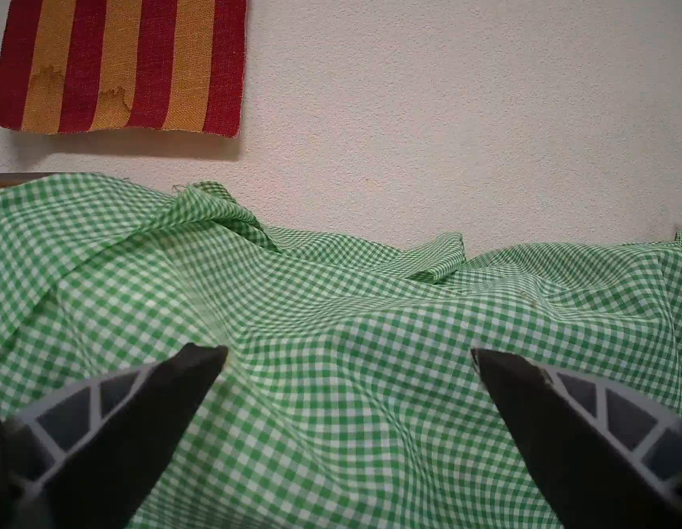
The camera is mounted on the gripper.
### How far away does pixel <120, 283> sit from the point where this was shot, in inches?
Estimated at 6.0 inches.

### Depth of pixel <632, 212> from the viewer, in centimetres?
Approximately 55.1 centimetres.

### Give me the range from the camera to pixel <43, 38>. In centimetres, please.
It's about 43.7 centimetres away.

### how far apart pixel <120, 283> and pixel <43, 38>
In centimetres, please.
Just about 52.1 centimetres.

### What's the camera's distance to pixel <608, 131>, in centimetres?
The camera is 52.9 centimetres from pixel <608, 131>.

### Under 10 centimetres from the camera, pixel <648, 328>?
No.

